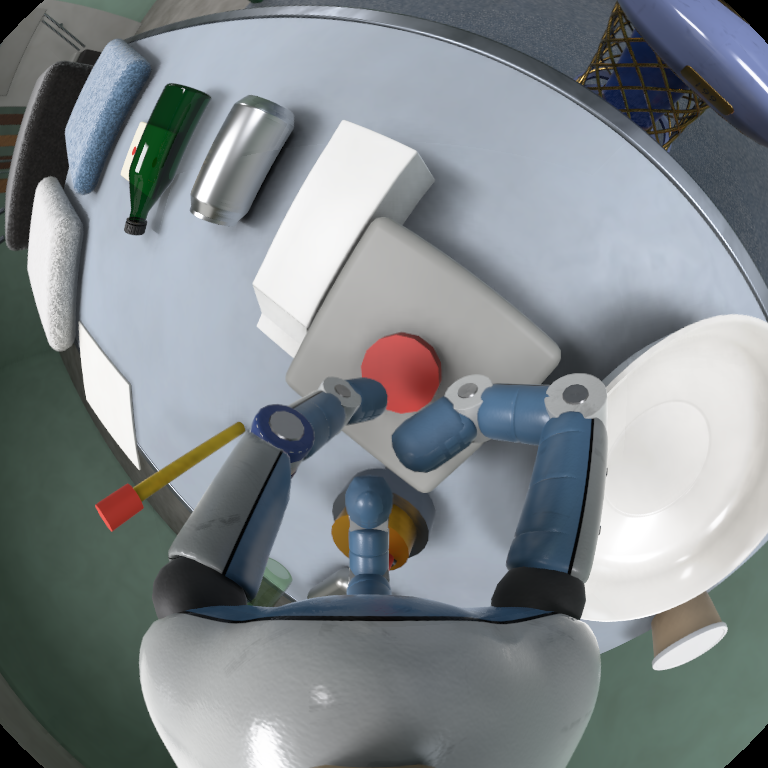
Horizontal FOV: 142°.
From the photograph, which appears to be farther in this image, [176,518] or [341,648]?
[176,518]

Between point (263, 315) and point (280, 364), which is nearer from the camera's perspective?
point (263, 315)

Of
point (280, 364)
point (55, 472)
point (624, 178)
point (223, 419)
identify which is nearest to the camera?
point (624, 178)

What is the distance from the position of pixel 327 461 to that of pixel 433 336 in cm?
20.5

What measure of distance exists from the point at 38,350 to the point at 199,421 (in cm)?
569.8

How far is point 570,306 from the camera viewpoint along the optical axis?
0.19 m

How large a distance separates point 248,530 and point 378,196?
17.8cm

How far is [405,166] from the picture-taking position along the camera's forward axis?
149 mm

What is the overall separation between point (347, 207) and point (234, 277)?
176 millimetres

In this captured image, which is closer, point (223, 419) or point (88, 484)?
point (223, 419)

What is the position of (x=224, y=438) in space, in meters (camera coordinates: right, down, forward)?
(-0.180, 0.061, 0.313)

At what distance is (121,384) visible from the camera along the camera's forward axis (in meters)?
0.44

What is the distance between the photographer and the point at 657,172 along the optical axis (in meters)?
0.13

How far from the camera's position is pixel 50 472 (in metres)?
2.00

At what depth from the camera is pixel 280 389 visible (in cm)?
30.6

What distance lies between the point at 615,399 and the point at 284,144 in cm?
35.6

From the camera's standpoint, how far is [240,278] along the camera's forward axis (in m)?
0.28

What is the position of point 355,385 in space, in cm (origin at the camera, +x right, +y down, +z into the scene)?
(-1.1, 0.1, 11.8)

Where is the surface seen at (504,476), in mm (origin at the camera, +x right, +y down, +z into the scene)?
(108, 83, 253)

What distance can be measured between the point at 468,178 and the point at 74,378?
519.6cm

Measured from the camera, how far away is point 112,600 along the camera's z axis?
5.487 ft

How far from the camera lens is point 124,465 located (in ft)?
8.98

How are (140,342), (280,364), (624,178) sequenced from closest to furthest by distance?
(624,178) < (280,364) < (140,342)
